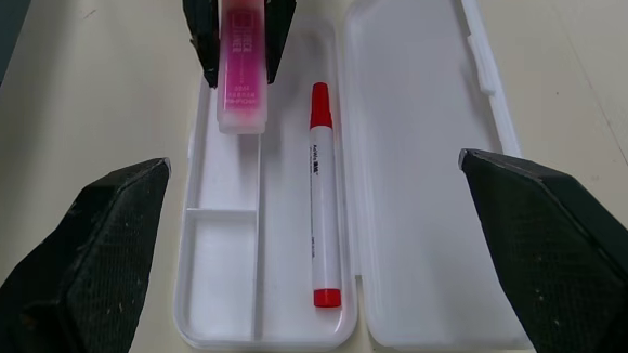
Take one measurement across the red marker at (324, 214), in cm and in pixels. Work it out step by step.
True size ≈ 12.6 cm
Edges: (322, 83), (327, 306)
Size in the image = √((327 - 322)² + (306 - 83)²) = 223 px
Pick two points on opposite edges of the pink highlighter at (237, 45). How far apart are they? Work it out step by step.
True size ≈ 2.4 cm
Edges: (220, 45), (264, 45)
Size in the image = 264 - 220 = 44 px
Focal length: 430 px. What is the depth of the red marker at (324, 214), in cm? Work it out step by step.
Depth = focal length · true size / size in the image = 430 · 12.6 / 223 = 24.3 cm
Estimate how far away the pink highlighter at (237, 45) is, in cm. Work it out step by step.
Depth = focal length · true size / size in the image = 430 · 2.4 / 44 = 23.5 cm
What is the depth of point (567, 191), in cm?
7.1
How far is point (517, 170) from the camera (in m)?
0.081
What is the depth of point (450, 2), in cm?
19.6
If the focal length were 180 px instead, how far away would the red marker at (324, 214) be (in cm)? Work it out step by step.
Depth = focal length · true size / size in the image = 180 · 12.6 / 223 = 10.2 cm
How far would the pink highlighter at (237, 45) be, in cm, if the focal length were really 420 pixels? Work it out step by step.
Depth = focal length · true size / size in the image = 420 · 2.4 / 44 = 22.9 cm
